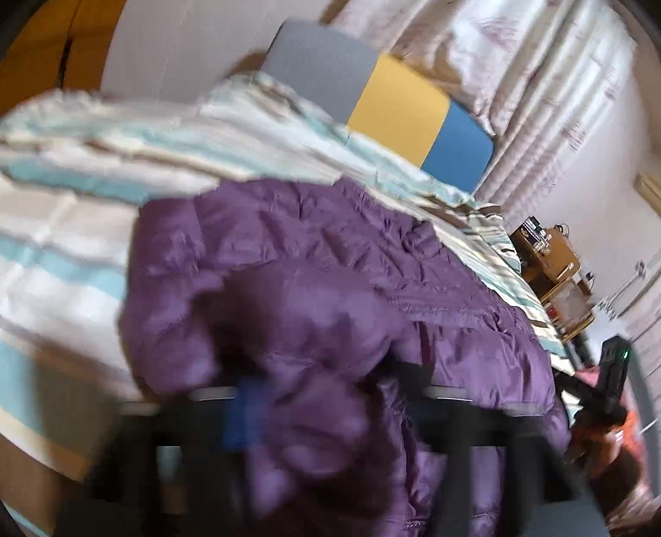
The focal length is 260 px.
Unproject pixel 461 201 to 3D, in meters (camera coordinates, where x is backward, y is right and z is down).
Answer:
(-1.085, 0.598, -0.314)

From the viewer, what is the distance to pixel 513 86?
851 millimetres

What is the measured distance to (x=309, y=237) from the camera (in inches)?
9.17

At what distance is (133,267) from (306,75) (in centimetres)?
91.6

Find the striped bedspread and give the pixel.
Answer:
[65, 232]

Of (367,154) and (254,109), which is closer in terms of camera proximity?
(254,109)

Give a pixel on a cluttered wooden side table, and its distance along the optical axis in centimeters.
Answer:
(550,257), 163.4 centimeters

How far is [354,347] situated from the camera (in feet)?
0.38

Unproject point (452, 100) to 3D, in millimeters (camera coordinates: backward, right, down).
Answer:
(-942, 554, -778)

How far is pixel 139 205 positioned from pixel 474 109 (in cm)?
133.8

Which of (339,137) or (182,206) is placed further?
(339,137)

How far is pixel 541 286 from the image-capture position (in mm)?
1525

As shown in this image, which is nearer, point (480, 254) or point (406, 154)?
point (480, 254)

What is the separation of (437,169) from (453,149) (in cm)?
13.4

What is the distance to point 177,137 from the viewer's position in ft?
0.96

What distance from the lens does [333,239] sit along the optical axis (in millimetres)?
244

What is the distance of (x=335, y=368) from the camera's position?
0.391 ft

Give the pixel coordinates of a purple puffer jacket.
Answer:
(331, 266)

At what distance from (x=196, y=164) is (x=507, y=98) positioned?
142.7 cm

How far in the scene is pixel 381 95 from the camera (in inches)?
33.13
